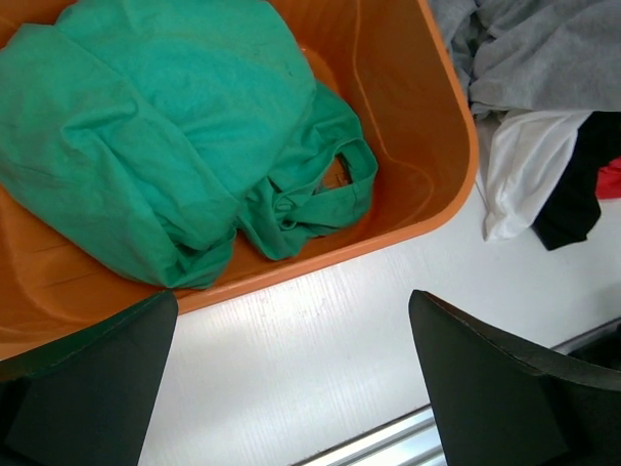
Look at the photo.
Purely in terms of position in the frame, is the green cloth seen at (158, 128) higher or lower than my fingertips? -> higher
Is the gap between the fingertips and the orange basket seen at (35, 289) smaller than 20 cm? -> no
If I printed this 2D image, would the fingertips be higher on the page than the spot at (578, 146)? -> no
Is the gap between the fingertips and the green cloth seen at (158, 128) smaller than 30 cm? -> yes
